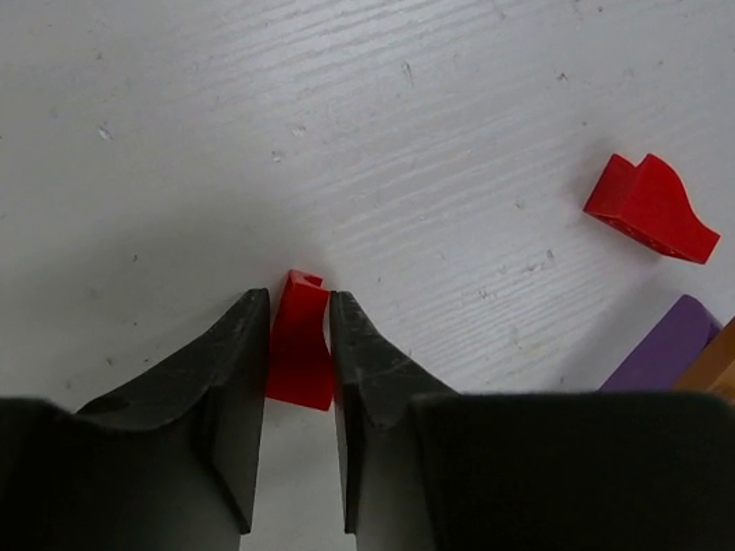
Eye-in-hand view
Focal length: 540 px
How far are the gripper fingertips from the orange-brown brick at x=724, y=370 in mm? Answer: The fingertips are 115 mm from the orange-brown brick at x=724, y=370.
Where is the purple brick at x=684, y=331 left-right relative to the gripper fingers, and how far in mm? Answer: 115 mm right, approximately.
The purple brick at x=684, y=331 — depth in mm? Answer: Depth: 160 mm.
